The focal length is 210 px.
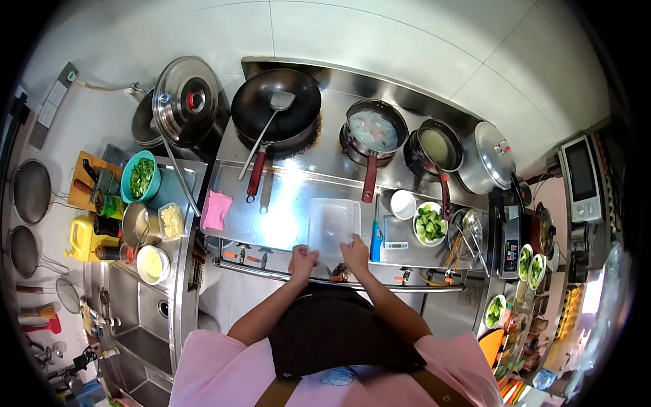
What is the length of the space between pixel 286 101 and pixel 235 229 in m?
0.553

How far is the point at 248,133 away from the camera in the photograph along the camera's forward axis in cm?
67.8

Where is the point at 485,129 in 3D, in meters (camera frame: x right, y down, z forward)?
(0.685, -0.317, 0.660)

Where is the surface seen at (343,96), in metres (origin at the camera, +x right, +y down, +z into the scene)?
(0.083, -0.486, 0.868)

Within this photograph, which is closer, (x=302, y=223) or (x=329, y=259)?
(x=302, y=223)

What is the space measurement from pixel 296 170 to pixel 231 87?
623 mm

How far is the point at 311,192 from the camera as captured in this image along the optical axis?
2.603 feet

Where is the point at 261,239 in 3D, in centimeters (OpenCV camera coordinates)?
(-24.1, 13.5, 76.3)

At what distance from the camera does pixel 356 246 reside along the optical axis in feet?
1.960

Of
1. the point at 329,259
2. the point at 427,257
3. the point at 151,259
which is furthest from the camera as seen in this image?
the point at 329,259

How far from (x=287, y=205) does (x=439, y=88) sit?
847mm

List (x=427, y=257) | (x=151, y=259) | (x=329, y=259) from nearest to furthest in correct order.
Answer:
(x=151, y=259) → (x=427, y=257) → (x=329, y=259)

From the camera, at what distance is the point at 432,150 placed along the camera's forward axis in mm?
782

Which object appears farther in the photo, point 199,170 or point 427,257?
point 427,257

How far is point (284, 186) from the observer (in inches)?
30.58

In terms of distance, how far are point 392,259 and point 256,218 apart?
553 mm

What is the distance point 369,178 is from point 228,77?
846 millimetres

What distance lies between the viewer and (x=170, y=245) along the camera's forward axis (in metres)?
0.657

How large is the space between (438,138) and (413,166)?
0.183 metres

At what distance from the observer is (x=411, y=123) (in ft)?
3.034

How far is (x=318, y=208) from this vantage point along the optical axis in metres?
0.708

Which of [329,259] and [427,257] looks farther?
[329,259]

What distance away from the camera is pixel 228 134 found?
75.6cm
